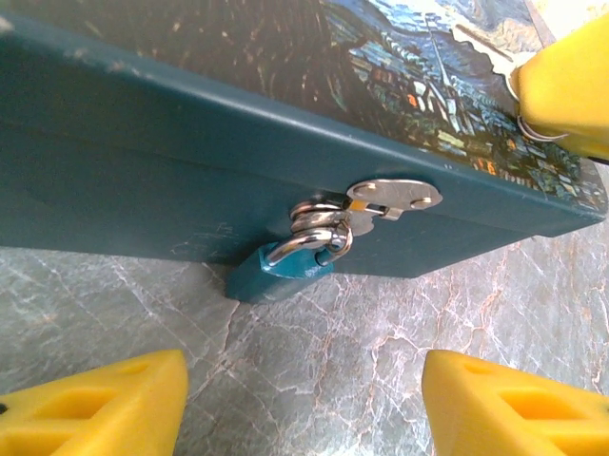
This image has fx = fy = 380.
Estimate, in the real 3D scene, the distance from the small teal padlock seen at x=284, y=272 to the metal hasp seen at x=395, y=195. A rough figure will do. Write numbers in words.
Four centimetres
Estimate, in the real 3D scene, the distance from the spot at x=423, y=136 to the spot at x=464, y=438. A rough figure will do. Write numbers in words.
Six centimetres
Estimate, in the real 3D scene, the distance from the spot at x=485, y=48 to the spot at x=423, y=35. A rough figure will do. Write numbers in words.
Three centimetres
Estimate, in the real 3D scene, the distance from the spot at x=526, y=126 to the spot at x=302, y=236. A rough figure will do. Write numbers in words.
Six centimetres
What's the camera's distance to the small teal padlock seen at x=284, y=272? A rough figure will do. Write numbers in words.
Ten centimetres
